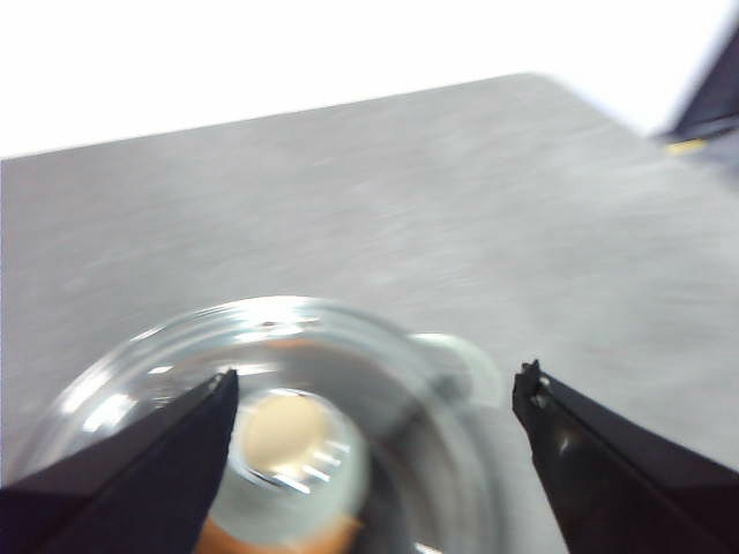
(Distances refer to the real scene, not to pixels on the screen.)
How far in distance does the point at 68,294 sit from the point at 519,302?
17.42 inches

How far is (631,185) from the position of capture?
77.2cm

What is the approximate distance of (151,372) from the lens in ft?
0.967

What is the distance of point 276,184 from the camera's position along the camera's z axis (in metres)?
0.643

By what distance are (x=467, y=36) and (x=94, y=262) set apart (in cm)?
67.1

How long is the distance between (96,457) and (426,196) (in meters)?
0.614

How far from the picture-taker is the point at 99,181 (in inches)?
23.53

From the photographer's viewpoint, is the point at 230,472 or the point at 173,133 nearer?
the point at 230,472

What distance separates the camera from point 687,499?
72 millimetres

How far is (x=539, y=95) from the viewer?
3.090 ft

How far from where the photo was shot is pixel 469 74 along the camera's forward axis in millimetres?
932

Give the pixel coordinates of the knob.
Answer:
[285,435]

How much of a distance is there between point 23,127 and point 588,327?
0.660 m

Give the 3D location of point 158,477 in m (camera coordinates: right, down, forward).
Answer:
(-0.038, 0.034, 0.091)

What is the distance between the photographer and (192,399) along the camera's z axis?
109 mm

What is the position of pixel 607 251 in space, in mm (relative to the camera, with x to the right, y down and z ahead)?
(285, -33, 653)

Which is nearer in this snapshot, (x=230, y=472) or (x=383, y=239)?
(x=230, y=472)

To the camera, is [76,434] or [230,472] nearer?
[230,472]
